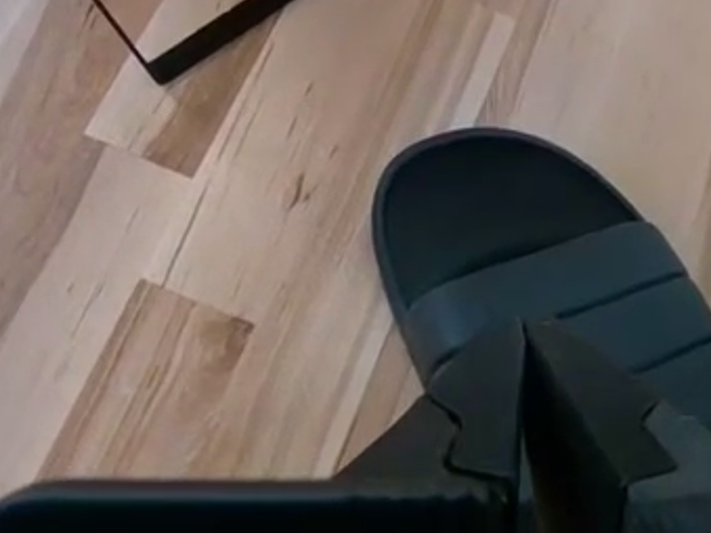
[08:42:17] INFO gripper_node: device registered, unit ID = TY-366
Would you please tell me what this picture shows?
A black slide sandal rests on a light wood-plank floor, with dark gripper parts in front of it and the corner of a black-edged object at the top left.
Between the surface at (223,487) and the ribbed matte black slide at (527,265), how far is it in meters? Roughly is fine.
0.17 m
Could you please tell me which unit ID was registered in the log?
The registered unit ID is TY-366.
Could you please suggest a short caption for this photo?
Black slide on a wooden floor
